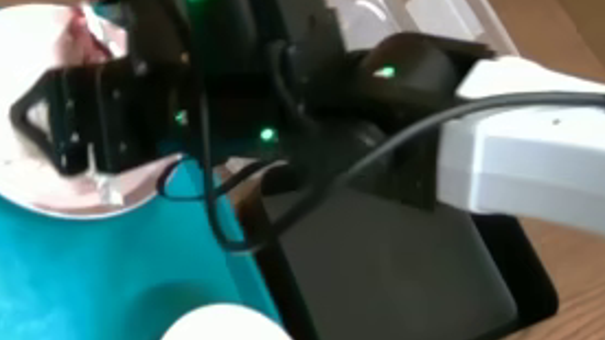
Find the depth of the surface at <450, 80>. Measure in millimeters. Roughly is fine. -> 333
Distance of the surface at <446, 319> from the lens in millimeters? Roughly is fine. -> 639
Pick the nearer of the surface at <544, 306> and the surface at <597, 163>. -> surface at <597, 163>
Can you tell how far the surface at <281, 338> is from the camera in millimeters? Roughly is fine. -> 495
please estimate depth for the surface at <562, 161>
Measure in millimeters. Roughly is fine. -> 304
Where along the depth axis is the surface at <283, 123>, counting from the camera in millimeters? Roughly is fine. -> 359
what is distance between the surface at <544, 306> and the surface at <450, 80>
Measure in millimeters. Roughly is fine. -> 409
